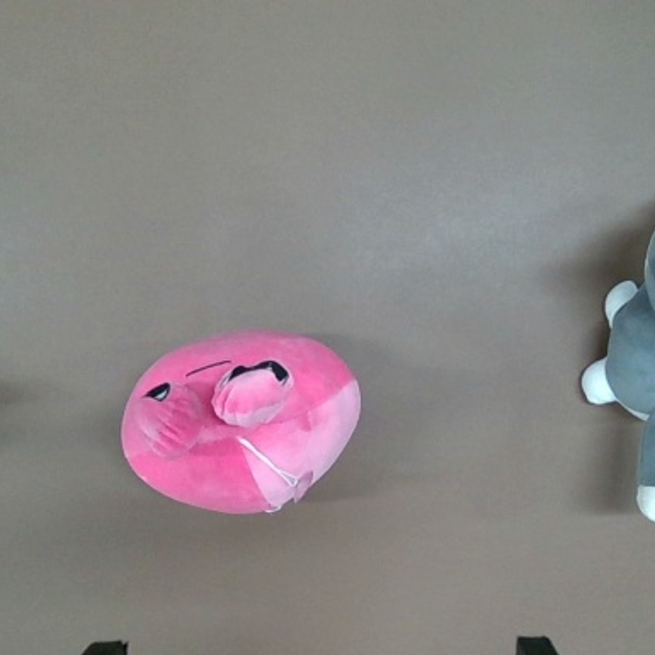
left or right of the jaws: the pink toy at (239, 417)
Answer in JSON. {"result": "left"}
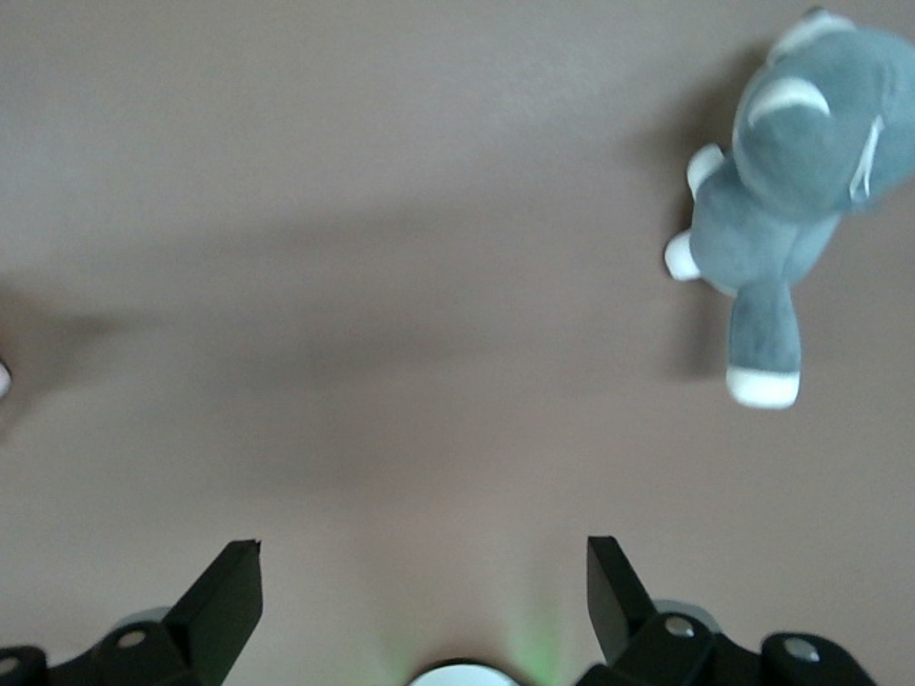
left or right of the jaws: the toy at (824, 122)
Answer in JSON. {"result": "right"}
